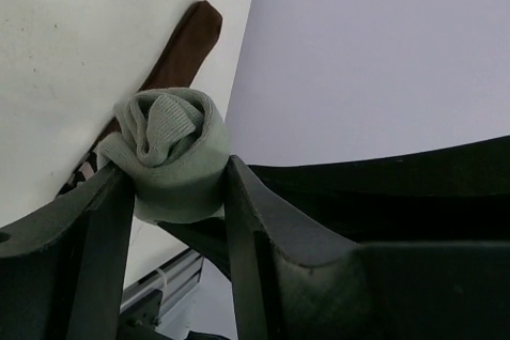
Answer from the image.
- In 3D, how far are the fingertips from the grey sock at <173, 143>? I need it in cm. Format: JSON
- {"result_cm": 2.5}
